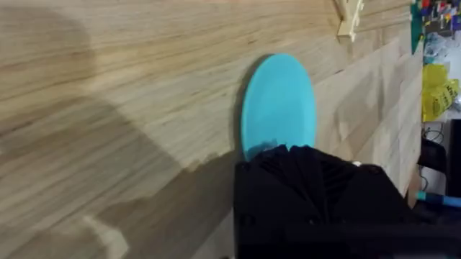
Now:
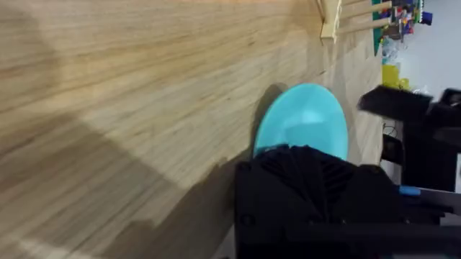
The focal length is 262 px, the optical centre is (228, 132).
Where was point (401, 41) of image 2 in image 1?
[452, 38]
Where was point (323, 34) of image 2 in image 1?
[340, 32]
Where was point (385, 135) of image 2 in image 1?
[424, 140]
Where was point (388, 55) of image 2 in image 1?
[436, 53]
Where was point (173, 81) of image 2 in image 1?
[164, 77]
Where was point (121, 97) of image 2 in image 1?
[112, 90]
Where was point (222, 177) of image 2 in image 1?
[214, 168]
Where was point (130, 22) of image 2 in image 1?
[122, 25]
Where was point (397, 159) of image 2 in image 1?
[441, 166]
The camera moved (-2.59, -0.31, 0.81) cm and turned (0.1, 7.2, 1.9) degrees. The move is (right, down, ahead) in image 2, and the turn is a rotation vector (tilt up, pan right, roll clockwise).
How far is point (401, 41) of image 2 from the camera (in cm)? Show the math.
In image 1: (452, 38)
Lens distortion: small
With the camera's turn undone = (452, 38) rotated by (-0.1, -7.2, -1.9) degrees = (397, 41)
Disparity in x = 397 - 401 = -4 px, too small to triangulate
Estimated depth ≈ 213.3 cm
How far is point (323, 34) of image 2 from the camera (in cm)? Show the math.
In image 1: (340, 32)
Lens distortion: small
With the camera's turn undone = (340, 32) rotated by (-0.1, -7.2, -1.9) degrees = (300, 34)
Disparity in x = 300 - 323 = -23 px
Pixels from centre = 300 - 228 = 72 px
Depth = (focal length × move right - pixels from centre × move ahead) / disparity = (262 × (-2.59) - 72 × 0.81) / (-23) = (-678.58 - 58.32) / (-23) = -736.9 / (-23) = 32.0 cm
